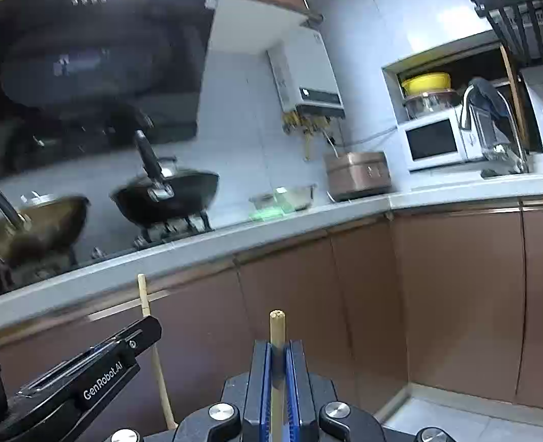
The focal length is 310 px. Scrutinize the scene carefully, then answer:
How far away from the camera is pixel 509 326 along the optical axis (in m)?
0.691

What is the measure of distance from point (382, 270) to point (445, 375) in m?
0.472

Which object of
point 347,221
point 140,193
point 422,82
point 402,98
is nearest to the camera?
point 140,193

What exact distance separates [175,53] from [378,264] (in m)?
0.970

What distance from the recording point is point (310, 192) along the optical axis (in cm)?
121.6

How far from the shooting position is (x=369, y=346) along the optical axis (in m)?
0.886

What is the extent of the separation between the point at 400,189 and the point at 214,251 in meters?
1.214

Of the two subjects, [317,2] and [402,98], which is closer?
[402,98]

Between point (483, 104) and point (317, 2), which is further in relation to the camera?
point (317, 2)

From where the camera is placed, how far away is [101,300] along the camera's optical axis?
0.473 meters

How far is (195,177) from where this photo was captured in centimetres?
80.3

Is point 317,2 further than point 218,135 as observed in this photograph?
Yes

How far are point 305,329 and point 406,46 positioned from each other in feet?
4.781

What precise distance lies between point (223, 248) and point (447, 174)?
46.42 inches

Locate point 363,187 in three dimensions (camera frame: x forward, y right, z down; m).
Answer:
(1.359, 0.410, -0.157)

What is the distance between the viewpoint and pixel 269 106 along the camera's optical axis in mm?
1493

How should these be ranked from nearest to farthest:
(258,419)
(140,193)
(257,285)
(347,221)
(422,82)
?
(258,419) < (257,285) < (140,193) < (347,221) < (422,82)

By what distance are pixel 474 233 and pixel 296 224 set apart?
0.529 meters

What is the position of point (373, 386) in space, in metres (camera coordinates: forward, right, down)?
(0.891, 0.341, 0.536)

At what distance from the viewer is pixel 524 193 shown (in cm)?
62.4

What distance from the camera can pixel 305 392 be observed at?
84 millimetres

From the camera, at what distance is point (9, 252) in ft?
1.785

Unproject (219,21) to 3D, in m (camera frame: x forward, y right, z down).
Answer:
(1.072, -0.206, -0.821)
